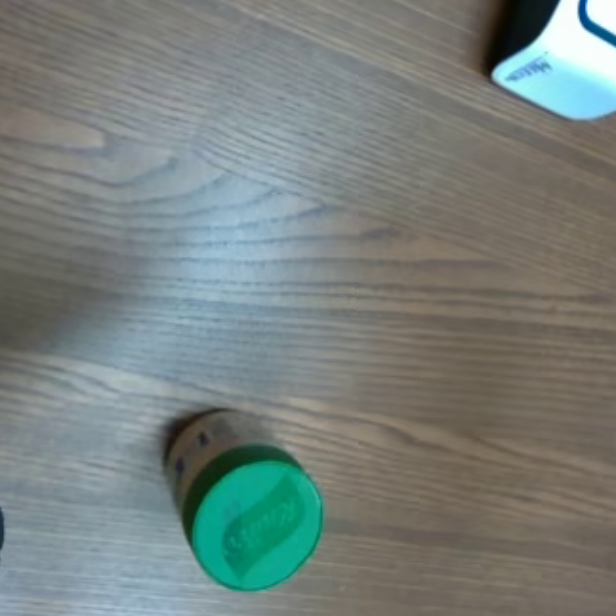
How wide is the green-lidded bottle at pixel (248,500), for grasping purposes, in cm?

roughly 6.1 cm

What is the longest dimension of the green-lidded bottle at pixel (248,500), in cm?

roughly 10.0 cm

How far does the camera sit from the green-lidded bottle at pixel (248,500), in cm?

roughly 28.9 cm

